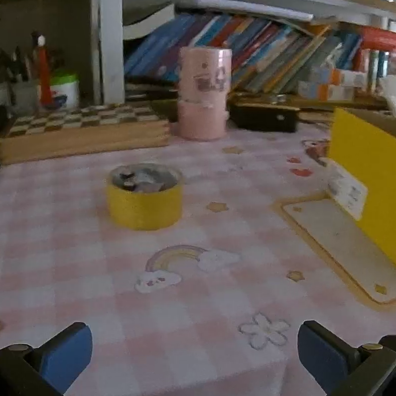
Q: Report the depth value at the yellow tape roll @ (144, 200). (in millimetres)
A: I'd say 389 mm.
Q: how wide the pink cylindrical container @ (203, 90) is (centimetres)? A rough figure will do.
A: Roughly 9 cm.
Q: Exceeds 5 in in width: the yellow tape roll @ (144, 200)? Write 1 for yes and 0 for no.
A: 0
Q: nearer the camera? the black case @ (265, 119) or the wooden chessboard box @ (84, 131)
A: the wooden chessboard box
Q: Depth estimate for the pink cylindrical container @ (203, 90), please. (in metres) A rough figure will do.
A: Its depth is about 0.61 m.
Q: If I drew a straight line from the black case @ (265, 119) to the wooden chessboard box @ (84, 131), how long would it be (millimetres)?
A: approx 353 mm
